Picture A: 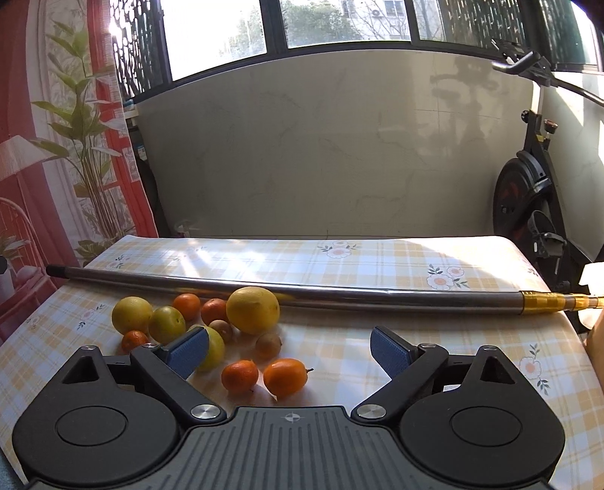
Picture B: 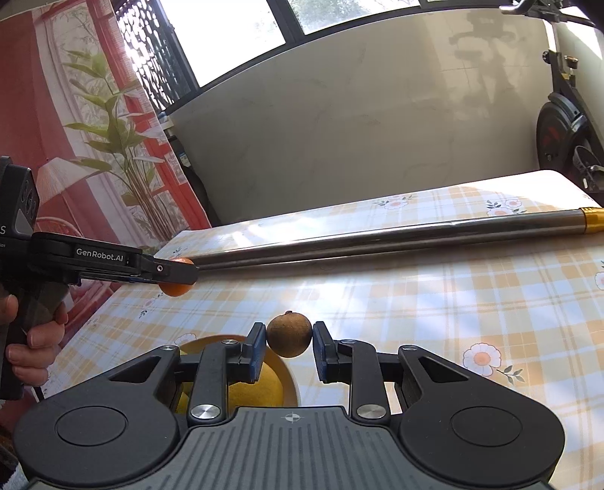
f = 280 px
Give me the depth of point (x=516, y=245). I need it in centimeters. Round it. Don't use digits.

Twenty-six centimetres.

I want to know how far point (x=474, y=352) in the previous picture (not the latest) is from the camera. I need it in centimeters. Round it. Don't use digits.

Twenty-seven centimetres.

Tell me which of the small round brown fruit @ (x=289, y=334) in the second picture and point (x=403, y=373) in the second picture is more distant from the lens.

The small round brown fruit @ (x=289, y=334) in the second picture.

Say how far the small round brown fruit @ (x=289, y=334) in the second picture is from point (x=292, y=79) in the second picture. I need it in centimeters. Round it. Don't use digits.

One hundred sixty-eight centimetres.

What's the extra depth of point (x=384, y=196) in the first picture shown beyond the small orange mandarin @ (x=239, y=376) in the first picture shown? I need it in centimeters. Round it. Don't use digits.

One hundred thirty centimetres.

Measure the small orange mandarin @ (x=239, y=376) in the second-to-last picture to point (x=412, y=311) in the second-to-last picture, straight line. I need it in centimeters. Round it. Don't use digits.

Twenty-three centimetres.

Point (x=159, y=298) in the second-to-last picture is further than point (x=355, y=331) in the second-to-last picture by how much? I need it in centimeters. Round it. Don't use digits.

Eleven centimetres.

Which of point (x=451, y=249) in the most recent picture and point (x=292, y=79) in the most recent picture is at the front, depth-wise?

Point (x=451, y=249) in the most recent picture.

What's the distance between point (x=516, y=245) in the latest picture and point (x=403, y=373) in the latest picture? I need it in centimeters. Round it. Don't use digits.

Thirty centimetres.

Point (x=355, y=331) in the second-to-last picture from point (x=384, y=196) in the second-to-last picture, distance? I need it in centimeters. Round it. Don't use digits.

One hundred forty centimetres.

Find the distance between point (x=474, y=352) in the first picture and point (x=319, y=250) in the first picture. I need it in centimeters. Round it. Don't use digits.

Thirty-three centimetres.

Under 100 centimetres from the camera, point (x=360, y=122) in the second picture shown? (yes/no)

No.

